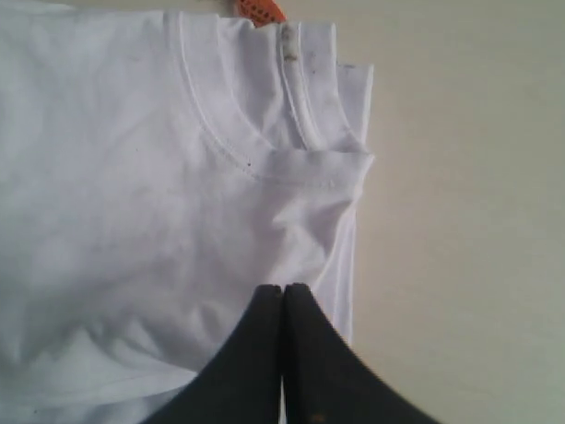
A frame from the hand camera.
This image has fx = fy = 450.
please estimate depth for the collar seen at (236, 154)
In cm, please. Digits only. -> 23.0
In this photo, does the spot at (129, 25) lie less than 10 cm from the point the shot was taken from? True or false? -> False.
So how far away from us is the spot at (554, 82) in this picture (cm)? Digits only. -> 24.9
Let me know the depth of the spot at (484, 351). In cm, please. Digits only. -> 21.5
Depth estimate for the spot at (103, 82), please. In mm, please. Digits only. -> 230
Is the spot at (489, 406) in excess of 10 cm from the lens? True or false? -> True.
